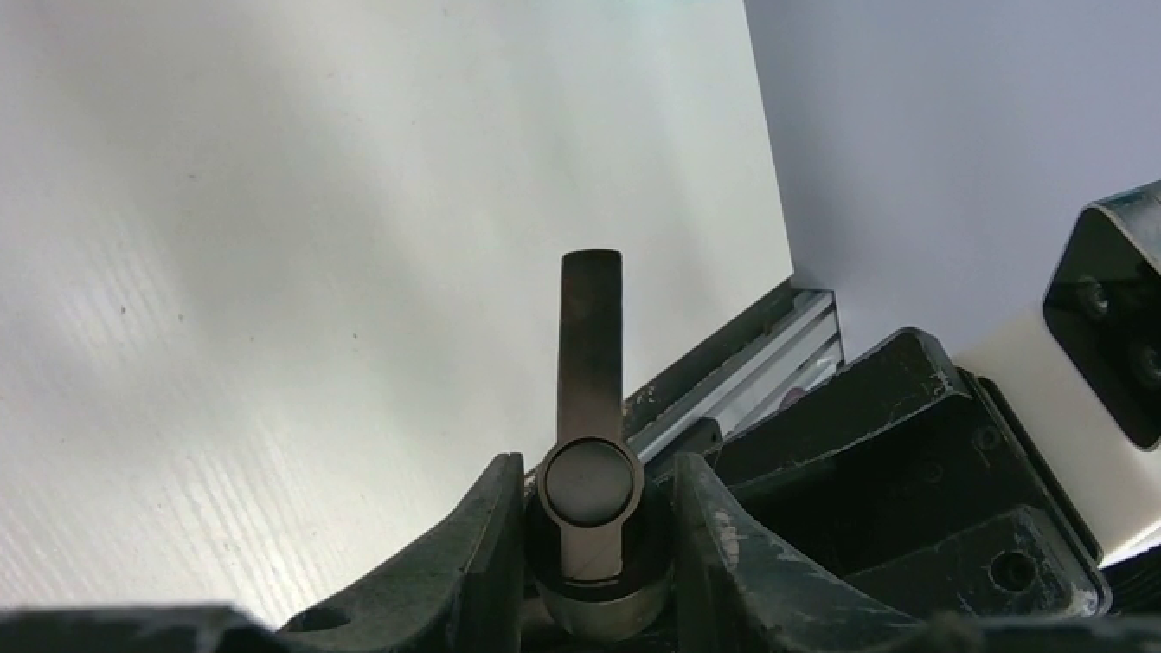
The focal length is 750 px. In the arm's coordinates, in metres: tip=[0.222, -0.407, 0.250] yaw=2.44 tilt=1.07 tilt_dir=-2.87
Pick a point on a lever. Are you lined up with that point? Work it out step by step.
Lever: pixel (590, 331)
Where the gripper would land if lowered straight down: (198, 395)
Gap right in the image ≈ 0.001 m
Gap up in the image ≈ 0.027 m
Image right, in the arm's axes = (cos(yaw), sin(yaw)) = (cos(2.44), sin(2.44)) = (-0.764, 0.645)
Image up, in the arm's axes = (-sin(yaw), cos(yaw)) = (-0.645, -0.764)
Move = gap right × image right + gap up × image up = 0.001 × (-0.764, 0.645) + 0.027 × (-0.645, -0.764) = (-0.018, -0.020) m
Target = tip + move = (0.222, -0.407) + (-0.018, -0.020) = (0.204, -0.427) m
Distance to move = √((-0.018)² + (-0.020)²) = 0.027 m
Lined up (within 0.02 m)? 0.027 ≥ 0.02, so no
